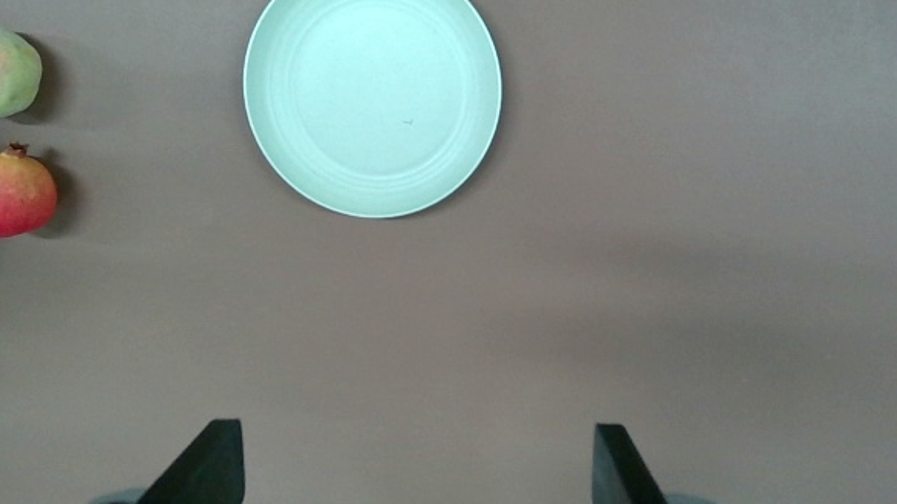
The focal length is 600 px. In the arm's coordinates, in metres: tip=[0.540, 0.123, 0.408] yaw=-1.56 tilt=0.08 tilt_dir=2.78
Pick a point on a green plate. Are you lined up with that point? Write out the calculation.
Green plate: pixel (372, 67)
Where the gripper would land: (460, 199)
Offset right in the picture ~ -0.078 m
Offset up in the picture ~ 0.124 m
Picture right, in the arm's axes = (cos(yaw), sin(yaw)) = (cos(-1.56), sin(-1.56)) = (0.011, -1.000)
Picture up, in the arm's axes = (-sin(yaw), cos(yaw)) = (1.000, 0.011)
Move = offset right * picture right + offset up * picture up = -0.078 * (0.011, -1.000) + 0.124 * (1.000, 0.011) = (0.123, 0.079) m
Target = tip + move = (0.540, 0.123) + (0.123, 0.079) = (0.663, 0.202) m
Length of the move = sqrt(0.123**2 + 0.079**2) = 0.146 m
Lined up (within 0.02 m)? 0.146 >= 0.02, so no
